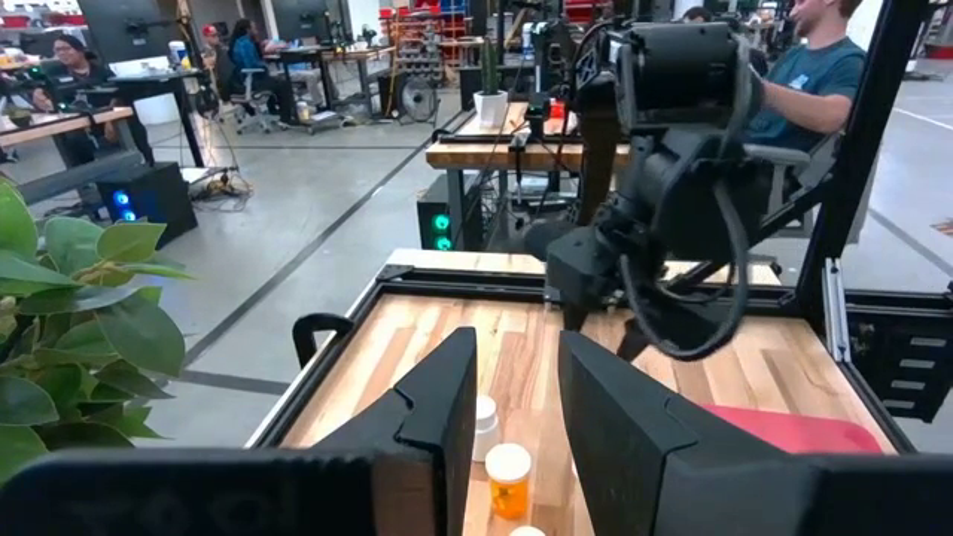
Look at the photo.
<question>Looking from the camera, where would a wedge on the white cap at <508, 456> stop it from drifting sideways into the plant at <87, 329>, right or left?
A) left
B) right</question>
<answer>A</answer>
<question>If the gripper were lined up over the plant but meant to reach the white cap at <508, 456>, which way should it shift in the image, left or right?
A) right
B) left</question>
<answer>A</answer>
